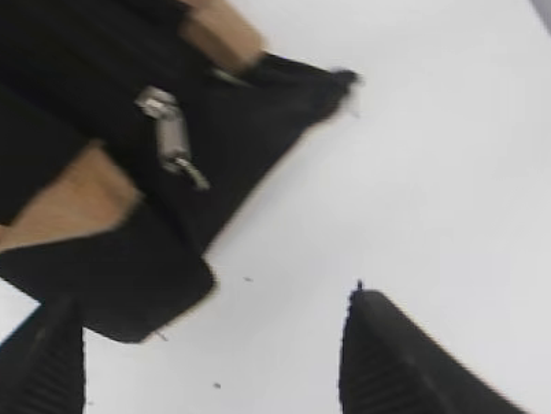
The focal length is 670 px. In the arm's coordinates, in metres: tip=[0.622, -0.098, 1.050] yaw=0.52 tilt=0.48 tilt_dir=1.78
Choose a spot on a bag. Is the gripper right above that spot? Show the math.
Bag: at (21, 111)
Where the gripper would land: (142, 269)
Offset right in the image ≈ -0.056 m
Offset up in the image ≈ 0.075 m
Image right, in the arm's axes = (cos(yaw), sin(yaw)) = (cos(0.52), sin(0.52)) = (0.868, 0.497)
Image up, in the arm's axes = (-sin(yaw), cos(yaw)) = (-0.497, 0.868)
Move = offset right × image right + offset up × image up = -0.056 × (0.868, 0.497) + 0.075 × (-0.497, 0.868) = (-0.086, 0.037) m
Target = tip + move = (0.622, -0.098) + (-0.086, 0.037) = (0.536, -0.061) m
Distance to move = √((-0.086)² + 0.037²) = 0.094 m
Lined up (within 0.02 m)? 0.094 ≥ 0.02, so no
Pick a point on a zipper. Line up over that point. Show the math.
Zipper: at (158, 104)
Where the gripper would land: (142, 269)
Offset right in the image ≈ 0.009 m
Offset up in the image ≈ 0.084 m
Image right, in the arm's axes = (cos(yaw), sin(yaw)) = (cos(0.52), sin(0.52)) = (0.868, 0.497)
Image up, in the arm's axes = (-sin(yaw), cos(yaw)) = (-0.497, 0.868)
Move = offset right × image right + offset up × image up = 0.009 × (0.868, 0.497) + 0.084 × (-0.497, 0.868) = (-0.034, 0.077) m
Target = tip + move = (0.622, -0.098) + (-0.034, 0.077) = (0.588, -0.021) m
Distance to move = √((-0.034)² + 0.077²) = 0.084 m
Lined up already (within 0.02 m)? 0.084 ≥ 0.02, so no
